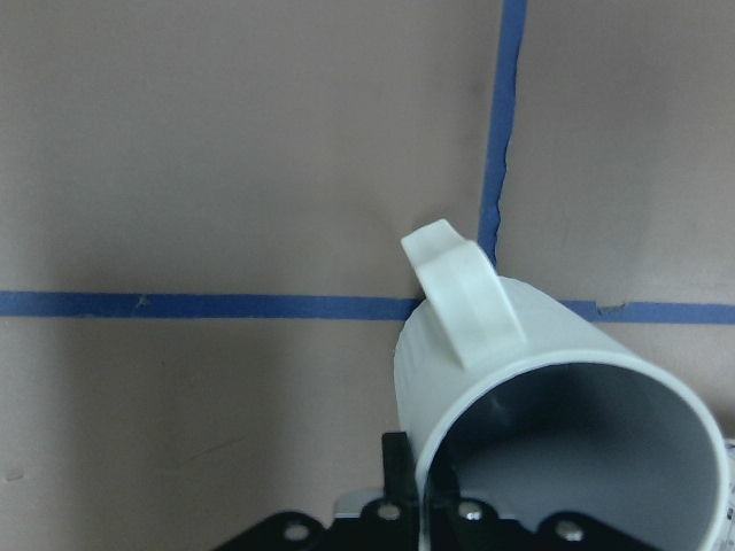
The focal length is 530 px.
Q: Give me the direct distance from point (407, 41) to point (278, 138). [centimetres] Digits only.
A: 6.2
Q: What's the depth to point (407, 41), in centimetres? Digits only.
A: 20.4
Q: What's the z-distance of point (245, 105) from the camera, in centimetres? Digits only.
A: 20.0
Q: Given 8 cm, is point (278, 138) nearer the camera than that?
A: No
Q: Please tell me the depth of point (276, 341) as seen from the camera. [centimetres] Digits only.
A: 22.0
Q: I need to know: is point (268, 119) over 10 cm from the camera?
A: Yes
